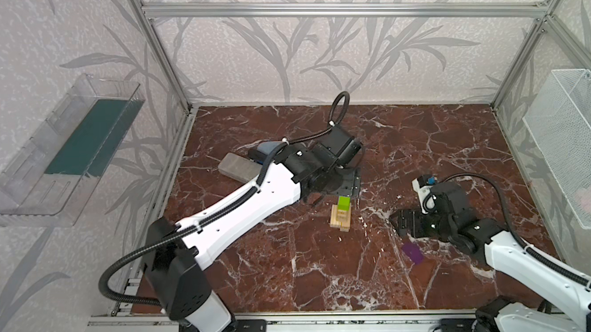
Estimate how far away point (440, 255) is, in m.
0.88
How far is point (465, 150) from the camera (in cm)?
111.2
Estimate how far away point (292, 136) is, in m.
1.15
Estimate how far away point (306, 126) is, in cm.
117.5
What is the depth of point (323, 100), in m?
1.27
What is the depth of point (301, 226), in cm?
93.3
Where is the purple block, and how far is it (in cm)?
(411, 249), 88.6 cm
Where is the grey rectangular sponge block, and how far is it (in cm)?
(239, 167), 102.3 cm
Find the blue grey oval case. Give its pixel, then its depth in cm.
(266, 147), 107.5 cm
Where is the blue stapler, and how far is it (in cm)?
(257, 156), 104.6 cm
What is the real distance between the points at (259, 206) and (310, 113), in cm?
75.8
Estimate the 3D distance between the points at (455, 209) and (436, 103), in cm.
69.9
